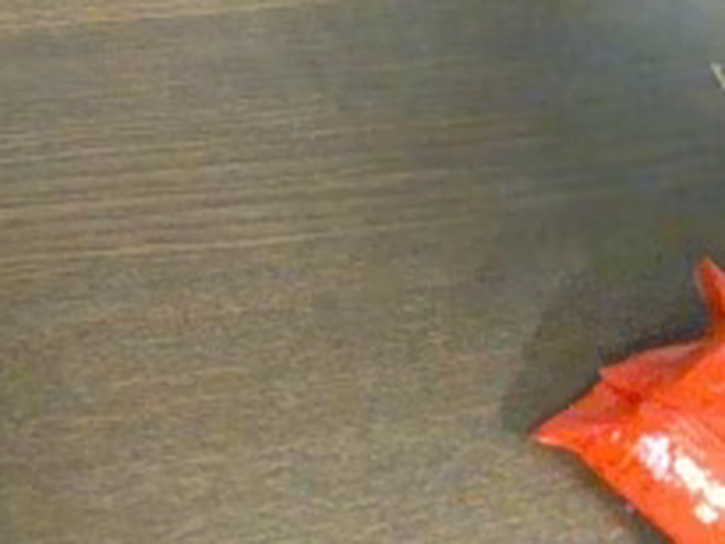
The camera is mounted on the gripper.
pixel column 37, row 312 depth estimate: 38.5 cm
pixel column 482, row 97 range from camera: 47.6 cm
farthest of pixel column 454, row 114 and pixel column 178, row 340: pixel column 454, row 114
